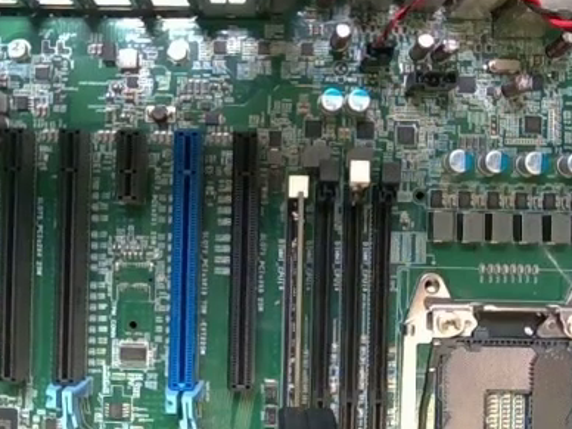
For this image, is the point at x=128, y=34 less than 9 centimetres away from the camera?
[A] No [B] Yes
Answer: A
How far away from the viewer does the point at x=47, y=276 sit?
[A] 5.1 centimetres [B] 20.7 centimetres [C] 10.3 centimetres [D] 2.6 centimetres
Answer: B
So how far away from us is the point at x=451, y=173 in this picture?
[A] 21.1 centimetres [B] 34.2 centimetres
Answer: A
9.8 centimetres: is the point at x=164, y=174 farther than that from the camera?
[A] No [B] Yes
Answer: B
Give me the depth of the point at x=218, y=210.
[A] 21.0 centimetres [B] 2.1 centimetres [C] 4.5 centimetres [D] 9.7 centimetres
Answer: A
Less than 44 centimetres between the lens and the point at x=62, y=27?
[A] Yes [B] No
Answer: A
Estimate how far from the lens the point at x=195, y=325 is.
[A] 9.4 centimetres [B] 2.0 centimetres [C] 20.4 centimetres [D] 4.3 centimetres
Answer: C
